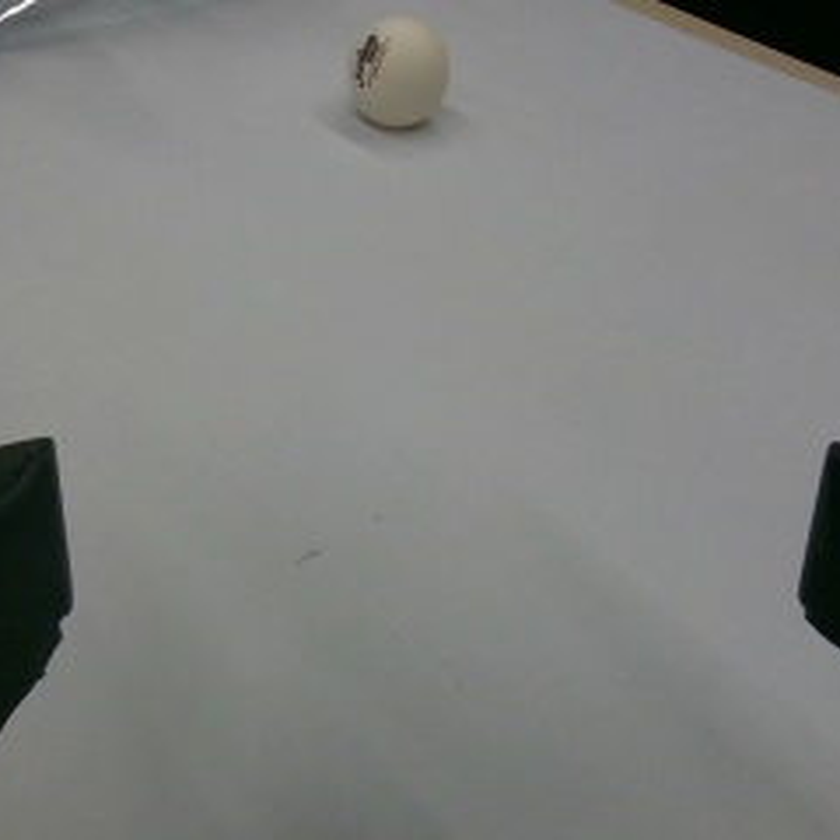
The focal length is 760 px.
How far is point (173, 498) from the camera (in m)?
0.175
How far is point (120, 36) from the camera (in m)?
0.334
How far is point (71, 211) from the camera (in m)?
0.244
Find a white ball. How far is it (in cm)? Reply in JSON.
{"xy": [400, 57], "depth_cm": 28.0}
